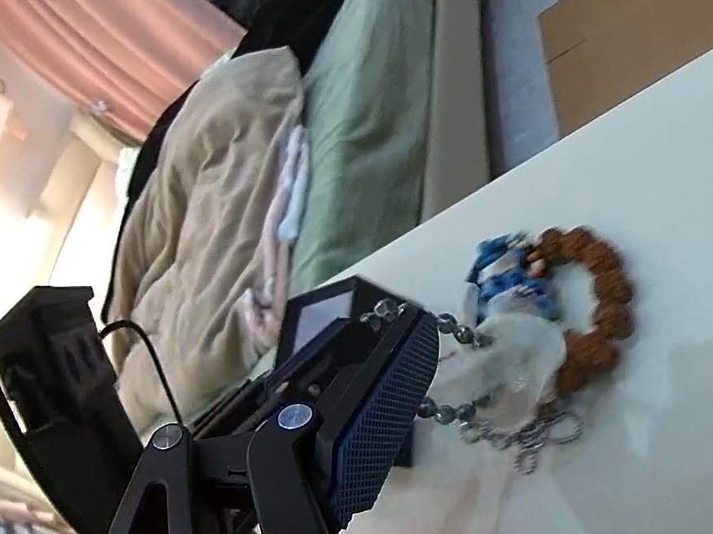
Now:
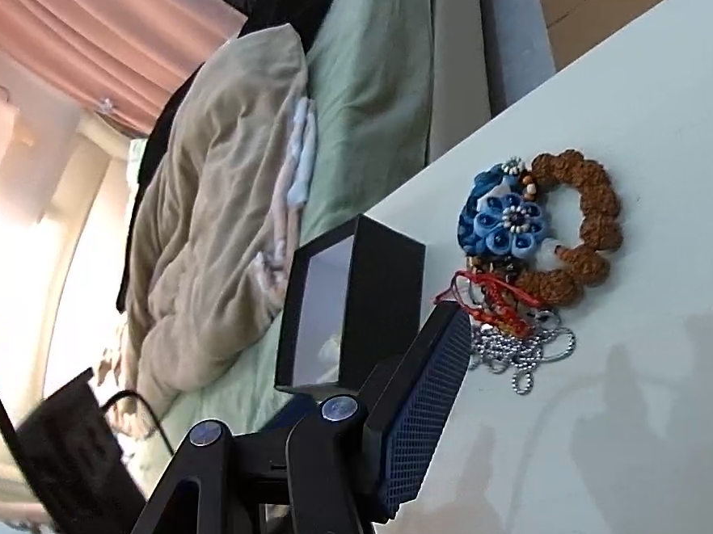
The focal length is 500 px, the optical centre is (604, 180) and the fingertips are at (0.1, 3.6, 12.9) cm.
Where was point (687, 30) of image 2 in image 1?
[707, 107]
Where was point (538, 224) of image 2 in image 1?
[545, 302]
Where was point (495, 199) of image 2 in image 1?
[501, 277]
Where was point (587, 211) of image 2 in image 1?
[599, 297]
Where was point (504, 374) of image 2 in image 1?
[507, 451]
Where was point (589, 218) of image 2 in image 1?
[602, 305]
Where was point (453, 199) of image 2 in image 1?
[454, 262]
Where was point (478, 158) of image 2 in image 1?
[479, 222]
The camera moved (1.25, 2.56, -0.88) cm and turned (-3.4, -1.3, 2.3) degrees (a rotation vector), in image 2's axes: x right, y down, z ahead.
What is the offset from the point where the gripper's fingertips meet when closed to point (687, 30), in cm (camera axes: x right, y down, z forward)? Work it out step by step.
Match in image 1: (707, 107)
Lens distortion: too large to triangulate
Depth by eye ≈ 26.9 cm
Right of the camera ≈ 4.7 cm
Down from the camera ≈ -8.5 cm
Offset = (right, down, depth) − fingertips = (4.7, -8.5, 26.9) − (0.1, 3.6, 12.9) = (4.6, -12.1, 14.0) cm
Would the fingertips close on that exact spot? no
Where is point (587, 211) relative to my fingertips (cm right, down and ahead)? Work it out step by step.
Match in image 1: (599, 297)
Lens distortion: small
Corrected for the turn = (599, 297) rotated by (3.4, 1.3, -2.3) degrees = (614, 266)
Parallax in y = 266 − 211 = 55 px
Pixels from centre = 266 − 180 = 86 px
Depth = (focal length × move down − pixels from centre × move ahead) / parallax = (500 × 2.56 − 86 × (-0.88)) / 55 = (1280 − (-75.68)) / 55 = 1355.68 / 55 = 24.6 cm
Right of the camera = (x − centre x) × depth / focal length = (587 − 604) × 24.6 / 500 = -0.8 cm
Down from the camera = (y − centre y) × depth / focal length = (211 − 180) × 24.6 / 500 = 1.5 cm
Offset = (right, down, depth) − fingertips = (-0.8, 1.5, 24.6) − (0.1, 3.6, 12.9) = (-0.9, -2.1, 11.7) cm
Would the fingertips close on that exact spot? no
